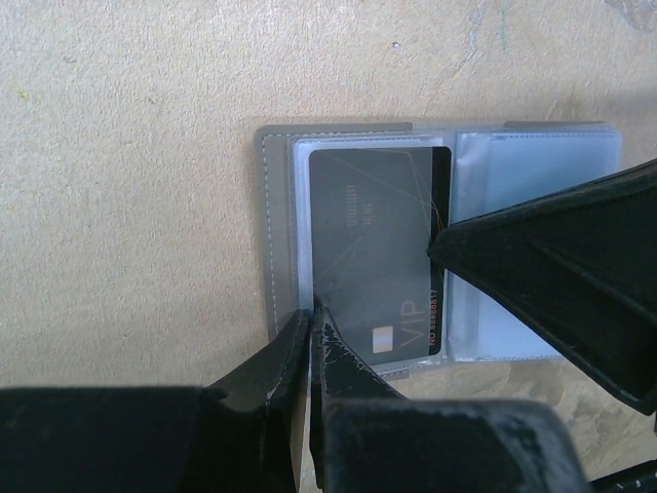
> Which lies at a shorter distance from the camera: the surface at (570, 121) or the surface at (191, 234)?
surface at (191, 234)
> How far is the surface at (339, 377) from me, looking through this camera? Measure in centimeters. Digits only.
8.3
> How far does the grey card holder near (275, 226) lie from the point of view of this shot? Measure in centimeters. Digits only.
14.5
